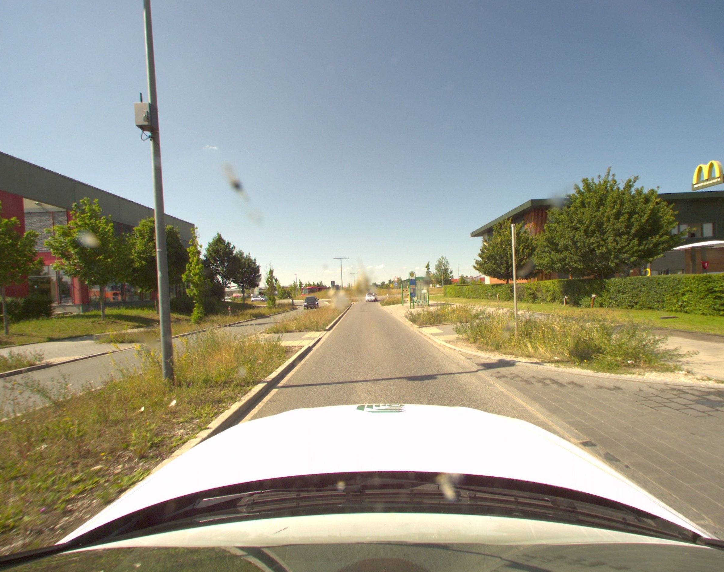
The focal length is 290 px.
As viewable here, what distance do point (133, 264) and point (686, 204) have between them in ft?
165

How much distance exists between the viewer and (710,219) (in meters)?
28.6

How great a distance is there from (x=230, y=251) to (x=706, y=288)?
4021 centimetres

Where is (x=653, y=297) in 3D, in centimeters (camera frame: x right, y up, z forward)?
(1167, -47, 1114)

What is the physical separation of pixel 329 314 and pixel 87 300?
23.9m

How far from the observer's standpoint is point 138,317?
77.0 feet

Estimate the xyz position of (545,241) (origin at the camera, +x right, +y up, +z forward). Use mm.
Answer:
(9376, 2243, 14517)

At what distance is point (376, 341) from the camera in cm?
947

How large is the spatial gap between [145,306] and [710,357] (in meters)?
37.3

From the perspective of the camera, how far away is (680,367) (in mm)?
4481

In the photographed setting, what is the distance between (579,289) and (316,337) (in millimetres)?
13816

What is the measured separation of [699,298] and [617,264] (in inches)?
132

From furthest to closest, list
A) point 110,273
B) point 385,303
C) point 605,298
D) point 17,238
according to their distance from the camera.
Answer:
point 385,303, point 110,273, point 17,238, point 605,298

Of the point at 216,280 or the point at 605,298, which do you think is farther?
the point at 216,280

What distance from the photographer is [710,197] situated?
2702 cm

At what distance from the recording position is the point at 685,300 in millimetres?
9959

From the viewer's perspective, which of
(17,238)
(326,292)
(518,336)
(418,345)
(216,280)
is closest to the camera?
(518,336)

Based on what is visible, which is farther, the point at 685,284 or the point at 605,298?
the point at 605,298

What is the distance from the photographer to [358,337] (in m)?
10.2

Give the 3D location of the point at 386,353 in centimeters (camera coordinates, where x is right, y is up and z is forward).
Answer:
(62, -169, 739)

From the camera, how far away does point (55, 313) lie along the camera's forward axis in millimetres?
22499

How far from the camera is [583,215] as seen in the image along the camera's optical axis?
514 inches

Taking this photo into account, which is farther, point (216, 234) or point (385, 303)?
point (216, 234)
